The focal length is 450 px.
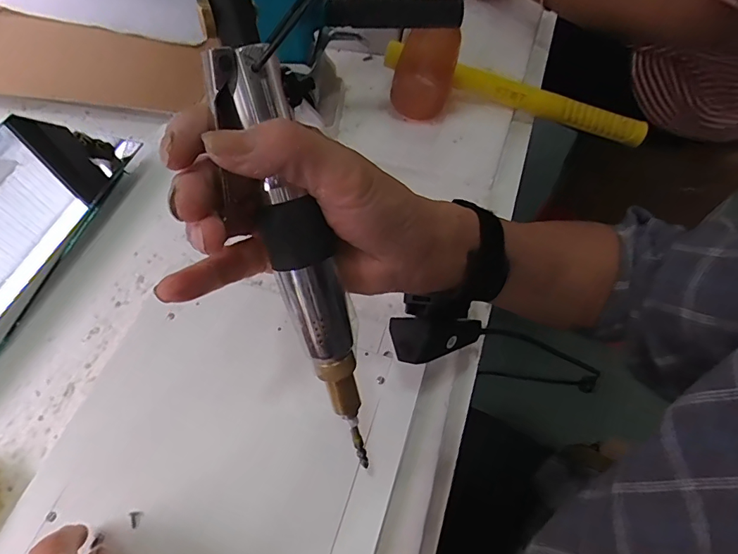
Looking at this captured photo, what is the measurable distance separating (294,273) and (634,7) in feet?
1.806

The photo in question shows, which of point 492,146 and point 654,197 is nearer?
point 492,146

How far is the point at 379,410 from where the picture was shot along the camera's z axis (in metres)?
0.353

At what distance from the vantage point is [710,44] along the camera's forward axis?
58.5cm

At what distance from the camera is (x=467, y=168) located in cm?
50.6

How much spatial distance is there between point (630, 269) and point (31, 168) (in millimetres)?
1670

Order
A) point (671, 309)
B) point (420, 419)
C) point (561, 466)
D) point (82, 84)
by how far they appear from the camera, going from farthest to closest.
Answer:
point (82, 84)
point (561, 466)
point (420, 419)
point (671, 309)

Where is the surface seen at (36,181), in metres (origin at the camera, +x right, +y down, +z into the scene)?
(-1.070, -0.308, 1.452)

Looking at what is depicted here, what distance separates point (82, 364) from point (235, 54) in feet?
1.088

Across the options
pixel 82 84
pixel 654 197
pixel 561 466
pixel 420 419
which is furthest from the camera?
pixel 654 197

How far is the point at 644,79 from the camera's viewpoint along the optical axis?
675 mm

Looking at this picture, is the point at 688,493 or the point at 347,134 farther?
the point at 347,134

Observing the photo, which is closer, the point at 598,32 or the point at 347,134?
the point at 347,134

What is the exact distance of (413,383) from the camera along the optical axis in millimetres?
355

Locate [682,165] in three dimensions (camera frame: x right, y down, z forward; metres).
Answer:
(0.542, -0.193, 0.779)

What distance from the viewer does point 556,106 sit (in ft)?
1.701

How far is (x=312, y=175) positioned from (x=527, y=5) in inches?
22.32

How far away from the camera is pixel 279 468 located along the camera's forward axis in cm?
34.0

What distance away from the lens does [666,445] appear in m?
0.264

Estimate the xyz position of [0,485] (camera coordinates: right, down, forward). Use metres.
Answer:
(-0.284, 0.160, 0.346)

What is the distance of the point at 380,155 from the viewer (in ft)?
1.686

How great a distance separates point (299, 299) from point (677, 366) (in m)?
0.279

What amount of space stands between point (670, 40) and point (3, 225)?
1735mm
